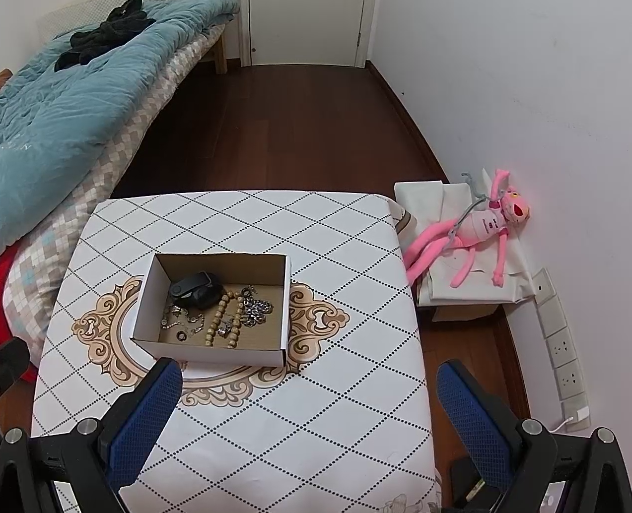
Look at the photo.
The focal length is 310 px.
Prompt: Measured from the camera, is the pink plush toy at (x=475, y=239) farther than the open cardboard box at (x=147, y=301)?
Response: Yes

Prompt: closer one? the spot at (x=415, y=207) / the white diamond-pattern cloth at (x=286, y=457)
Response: Pretty sure it's the white diamond-pattern cloth at (x=286, y=457).

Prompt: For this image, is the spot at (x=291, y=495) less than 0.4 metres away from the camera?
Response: Yes

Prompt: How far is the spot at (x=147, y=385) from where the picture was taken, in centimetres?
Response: Roughly 8.1 centimetres from the viewpoint.

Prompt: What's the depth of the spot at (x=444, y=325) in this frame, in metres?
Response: Looks like 0.867 metres.

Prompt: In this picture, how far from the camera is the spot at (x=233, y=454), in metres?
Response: Depth: 0.285 metres.

